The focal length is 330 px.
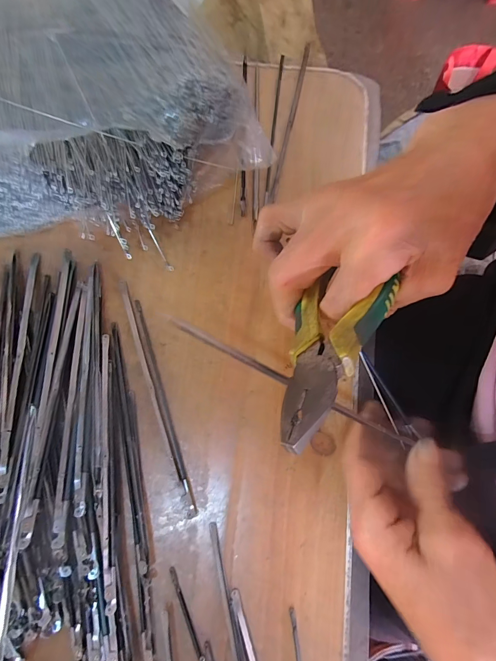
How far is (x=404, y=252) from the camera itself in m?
0.156

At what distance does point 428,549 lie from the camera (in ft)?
0.480

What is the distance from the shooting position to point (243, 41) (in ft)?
1.225

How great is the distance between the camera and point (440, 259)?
0.171m

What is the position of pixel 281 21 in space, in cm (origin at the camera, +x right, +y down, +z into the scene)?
(3.2, -28.4, 34.9)

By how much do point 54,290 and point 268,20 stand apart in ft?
1.031

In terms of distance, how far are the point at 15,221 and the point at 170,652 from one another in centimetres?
33.0

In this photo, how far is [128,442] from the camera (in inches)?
9.31

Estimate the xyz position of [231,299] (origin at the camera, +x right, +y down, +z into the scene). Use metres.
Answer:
(-0.013, -0.021, 0.272)

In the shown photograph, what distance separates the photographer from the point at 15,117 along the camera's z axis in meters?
0.252

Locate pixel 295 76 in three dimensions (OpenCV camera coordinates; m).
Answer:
(0.045, -0.229, 0.336)

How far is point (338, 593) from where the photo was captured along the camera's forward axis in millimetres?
208

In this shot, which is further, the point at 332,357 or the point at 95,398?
the point at 95,398

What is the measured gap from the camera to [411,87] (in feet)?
3.742

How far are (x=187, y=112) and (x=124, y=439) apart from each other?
23.9 cm

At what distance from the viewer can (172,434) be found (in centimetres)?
24.1

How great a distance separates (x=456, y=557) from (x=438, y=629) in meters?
0.034

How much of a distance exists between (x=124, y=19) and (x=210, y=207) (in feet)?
0.438

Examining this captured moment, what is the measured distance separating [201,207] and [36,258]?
0.142m

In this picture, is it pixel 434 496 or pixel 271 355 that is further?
pixel 271 355

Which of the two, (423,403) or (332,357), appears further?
(423,403)

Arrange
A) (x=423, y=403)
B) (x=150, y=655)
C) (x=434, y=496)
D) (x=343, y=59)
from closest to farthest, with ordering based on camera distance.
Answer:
(x=434, y=496), (x=150, y=655), (x=423, y=403), (x=343, y=59)

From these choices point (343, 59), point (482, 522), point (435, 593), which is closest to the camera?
point (435, 593)
